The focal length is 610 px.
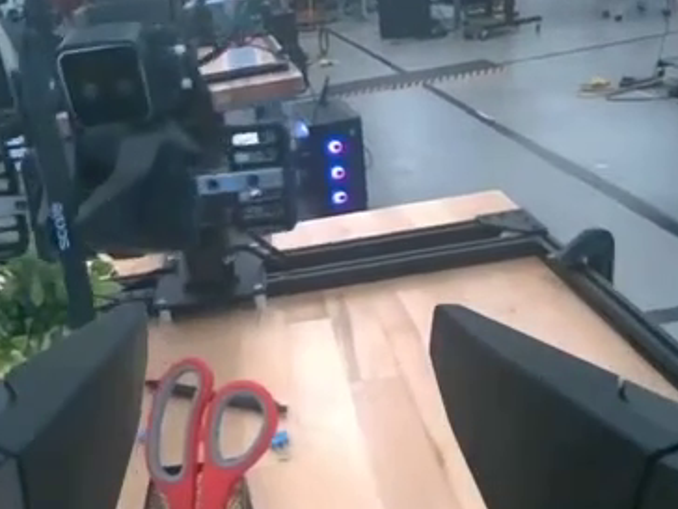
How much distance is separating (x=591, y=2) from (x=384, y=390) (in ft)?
18.73

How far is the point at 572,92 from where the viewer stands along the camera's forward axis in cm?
427.8

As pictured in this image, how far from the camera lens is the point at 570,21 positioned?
544.8cm

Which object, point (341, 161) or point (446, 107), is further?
point (446, 107)

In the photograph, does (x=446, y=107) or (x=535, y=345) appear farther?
(x=446, y=107)

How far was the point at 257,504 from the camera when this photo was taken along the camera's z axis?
43.4 cm

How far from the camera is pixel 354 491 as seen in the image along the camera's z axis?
0.44m

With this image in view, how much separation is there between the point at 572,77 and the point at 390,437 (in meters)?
4.60

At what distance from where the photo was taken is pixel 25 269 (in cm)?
50.0

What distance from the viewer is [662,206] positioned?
270.1 cm

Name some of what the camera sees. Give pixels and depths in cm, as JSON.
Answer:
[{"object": "scissors", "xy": [203, 435], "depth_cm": 33.1}]

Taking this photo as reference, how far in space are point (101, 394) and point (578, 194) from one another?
301.8 centimetres

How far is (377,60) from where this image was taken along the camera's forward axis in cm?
526.8

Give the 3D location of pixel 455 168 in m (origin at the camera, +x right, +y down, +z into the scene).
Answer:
(0.590, -0.449, 3.293)

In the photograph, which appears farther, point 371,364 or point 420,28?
point 420,28

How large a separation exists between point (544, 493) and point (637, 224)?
274.5 cm

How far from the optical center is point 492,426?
9.3 centimetres

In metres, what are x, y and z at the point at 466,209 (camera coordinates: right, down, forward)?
(0.160, -0.058, 0.817)
